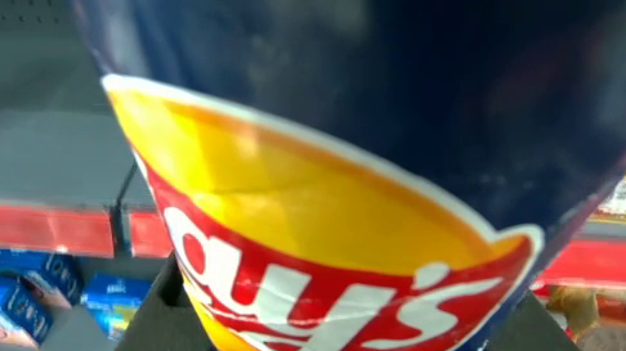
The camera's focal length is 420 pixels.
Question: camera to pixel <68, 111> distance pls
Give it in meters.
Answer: It's roughly 0.433 meters from the lens.

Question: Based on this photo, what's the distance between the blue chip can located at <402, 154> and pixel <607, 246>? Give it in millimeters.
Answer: About 394 millimeters apart.

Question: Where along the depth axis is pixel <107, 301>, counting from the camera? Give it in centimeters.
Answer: The camera is 58.0 centimeters from pixel <107, 301>.

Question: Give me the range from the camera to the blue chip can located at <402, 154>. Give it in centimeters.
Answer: 4.1 centimeters.

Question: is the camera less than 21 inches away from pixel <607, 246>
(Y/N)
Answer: Y.

